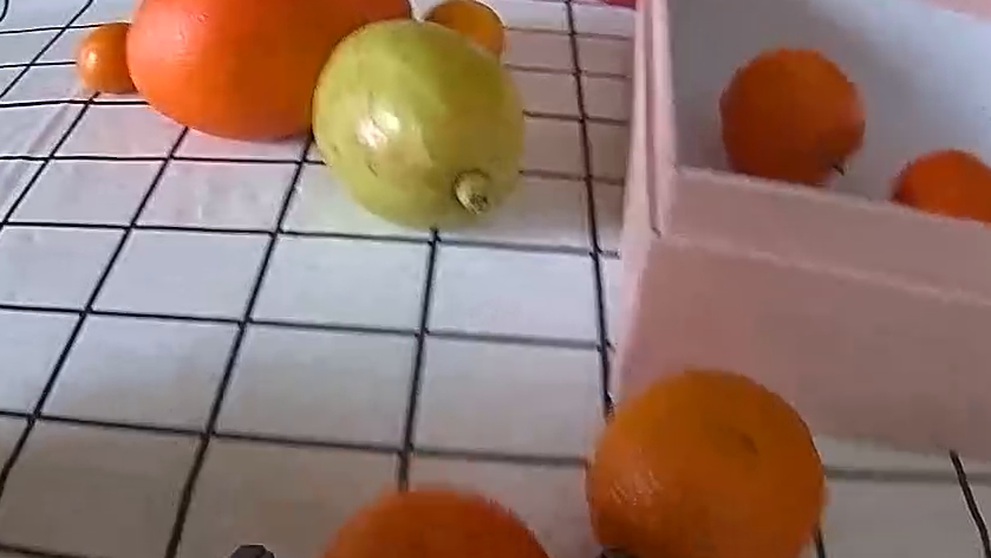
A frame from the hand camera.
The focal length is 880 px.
The width across the green fruit @ [416, 112] works out to 0.059 metres.
Measured point to point, the pink box @ [901, 325] and the green fruit @ [416, 112] are 0.132 metres apart.
The pink box is at a depth of 0.179 metres.
